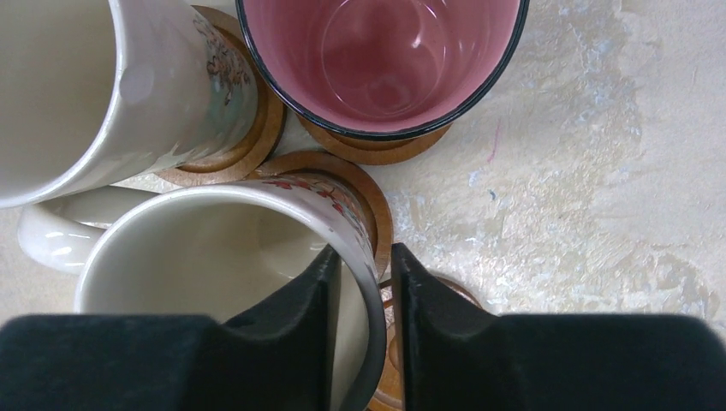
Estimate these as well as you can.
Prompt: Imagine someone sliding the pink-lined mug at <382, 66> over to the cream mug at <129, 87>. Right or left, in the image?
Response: left

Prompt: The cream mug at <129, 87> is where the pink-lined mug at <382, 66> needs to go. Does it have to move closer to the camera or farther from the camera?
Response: closer

